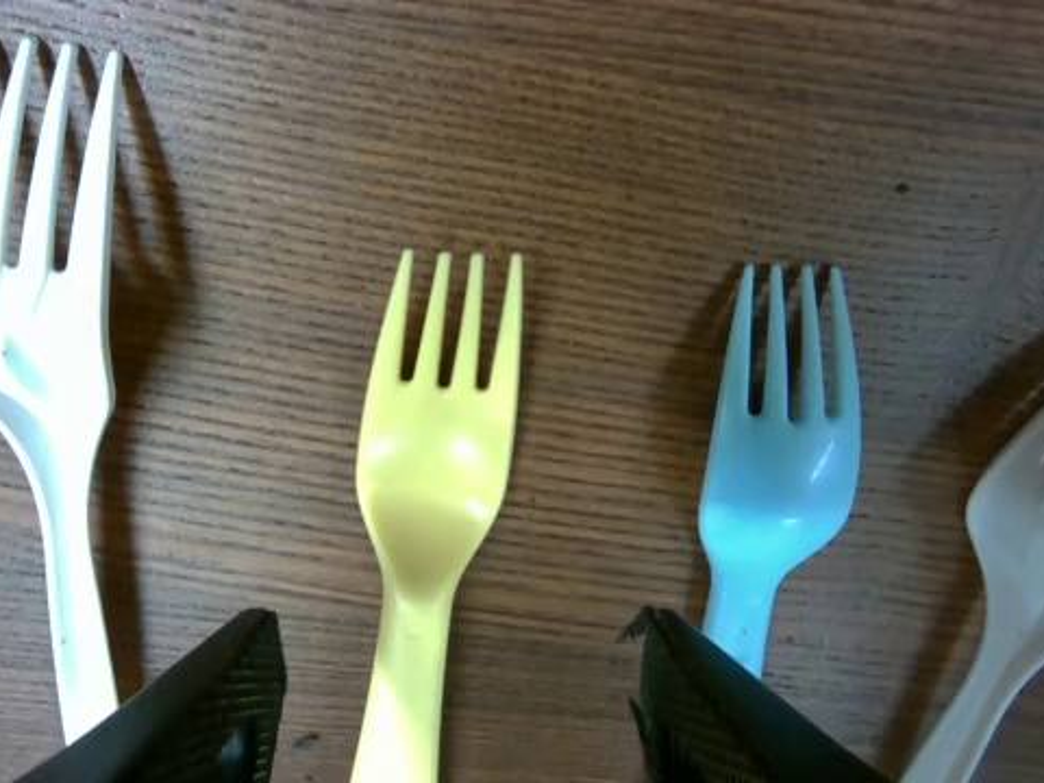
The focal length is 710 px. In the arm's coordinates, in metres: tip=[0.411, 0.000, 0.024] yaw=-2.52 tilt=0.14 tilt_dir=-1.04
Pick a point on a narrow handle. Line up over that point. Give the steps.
Narrow handle: pixel (401, 736)
Going straight down, the gripper lands at: (459, 541)
Offset right in the image ≈ -0.011 m
Offset up in the image ≈ -0.046 m
Image right, in the arm's axes = (cos(yaw), sin(yaw)) = (cos(-2.52), sin(-2.52)) = (-0.813, -0.582)
Image up, in the arm's axes = (-sin(yaw), cos(yaw)) = (0.582, -0.813)
Move = offset right × image right + offset up × image up = -0.011 × (-0.813, -0.582) + (-0.046) × (0.582, -0.813) = (-0.018, 0.044) m
Goal = tip + move = (0.411, 0.000) + (-0.018, 0.044) = (0.393, 0.044) m
Distance to move = √((-0.018)² + 0.044²) = 0.048 m
Lined up to begin with (within 0.02 m)? 0.048 ≥ 0.02, so no
